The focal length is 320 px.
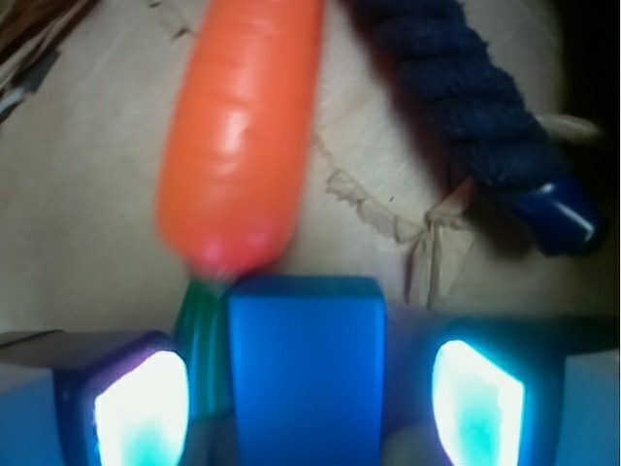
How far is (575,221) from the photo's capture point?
69 mm

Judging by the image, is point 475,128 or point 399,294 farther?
point 399,294

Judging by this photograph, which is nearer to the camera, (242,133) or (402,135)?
(242,133)

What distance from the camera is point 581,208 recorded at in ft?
0.226

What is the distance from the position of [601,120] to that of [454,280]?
68 mm

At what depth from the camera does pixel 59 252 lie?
92 mm

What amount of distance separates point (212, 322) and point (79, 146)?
65mm

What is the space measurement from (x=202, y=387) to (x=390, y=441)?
0.063 m

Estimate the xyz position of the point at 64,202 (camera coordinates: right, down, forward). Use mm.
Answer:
(-68, -10, 91)

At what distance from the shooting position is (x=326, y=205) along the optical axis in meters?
0.094

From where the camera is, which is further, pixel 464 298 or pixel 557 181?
pixel 464 298

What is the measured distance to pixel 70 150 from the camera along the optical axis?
9.0cm

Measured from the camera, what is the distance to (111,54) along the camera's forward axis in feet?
0.287

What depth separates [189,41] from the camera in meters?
0.088

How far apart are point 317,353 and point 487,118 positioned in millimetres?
68

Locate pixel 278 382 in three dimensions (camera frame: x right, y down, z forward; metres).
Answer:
(-0.004, 0.034, 0.074)

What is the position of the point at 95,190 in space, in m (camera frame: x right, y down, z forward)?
(-0.058, -0.014, 0.091)

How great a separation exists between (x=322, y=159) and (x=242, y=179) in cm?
3.1

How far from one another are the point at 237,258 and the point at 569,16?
0.417 ft

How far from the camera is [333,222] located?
9.4 cm

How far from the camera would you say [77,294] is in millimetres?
93
